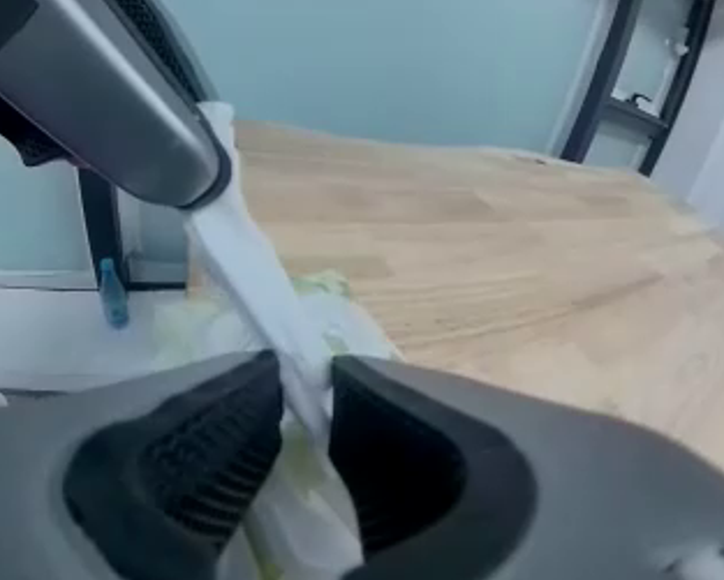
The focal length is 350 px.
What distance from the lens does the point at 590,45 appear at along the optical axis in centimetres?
107.5

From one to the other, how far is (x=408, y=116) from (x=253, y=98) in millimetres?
491

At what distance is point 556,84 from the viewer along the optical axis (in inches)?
45.40

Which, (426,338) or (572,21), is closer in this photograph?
(426,338)

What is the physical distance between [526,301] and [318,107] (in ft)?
2.59

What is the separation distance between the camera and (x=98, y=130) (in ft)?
0.19

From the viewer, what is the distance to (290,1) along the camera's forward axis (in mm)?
627

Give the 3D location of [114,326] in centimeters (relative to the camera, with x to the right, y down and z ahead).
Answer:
(-75.5, 15.7, 95.6)

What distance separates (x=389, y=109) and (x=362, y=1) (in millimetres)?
335

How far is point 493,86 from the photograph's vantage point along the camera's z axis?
104.7 cm

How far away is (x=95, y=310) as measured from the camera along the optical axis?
97.8 cm

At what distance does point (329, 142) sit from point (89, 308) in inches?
39.84

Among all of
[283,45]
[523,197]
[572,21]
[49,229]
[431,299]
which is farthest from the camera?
[572,21]

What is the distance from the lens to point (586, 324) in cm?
32.4

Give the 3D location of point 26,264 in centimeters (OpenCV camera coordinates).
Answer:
(-105.0, -0.7, 82.7)

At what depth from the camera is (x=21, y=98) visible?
47mm

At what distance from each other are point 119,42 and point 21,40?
2.2 centimetres

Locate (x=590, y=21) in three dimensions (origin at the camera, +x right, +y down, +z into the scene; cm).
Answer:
(95.3, -94.8, 100.8)

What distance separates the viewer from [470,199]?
1.561 feet

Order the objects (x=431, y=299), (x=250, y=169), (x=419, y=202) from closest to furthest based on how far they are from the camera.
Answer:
(x=431, y=299) < (x=250, y=169) < (x=419, y=202)

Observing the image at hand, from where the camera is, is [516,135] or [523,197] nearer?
[523,197]

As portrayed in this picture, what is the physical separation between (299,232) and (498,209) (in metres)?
0.30

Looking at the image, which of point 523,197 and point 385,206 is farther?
point 523,197
